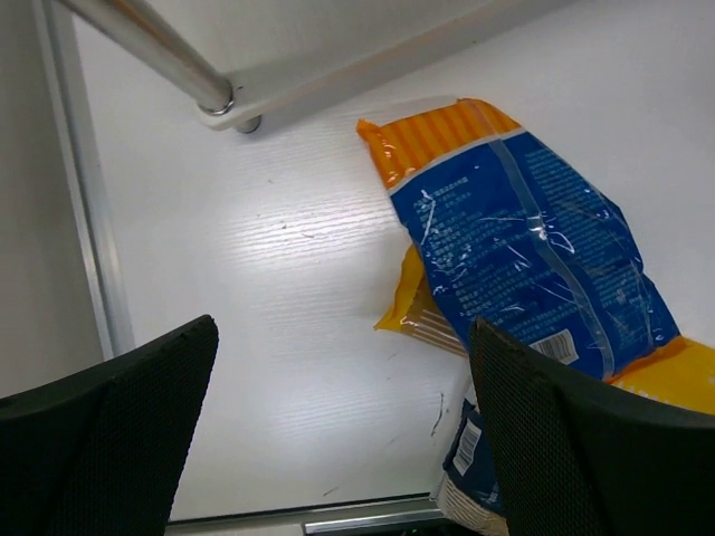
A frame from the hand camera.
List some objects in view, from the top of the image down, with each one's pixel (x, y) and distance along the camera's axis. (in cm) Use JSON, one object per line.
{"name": "metal pole", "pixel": [133, 25], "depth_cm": 19.7}
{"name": "blue and orange bag", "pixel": [502, 229], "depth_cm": 32.1}

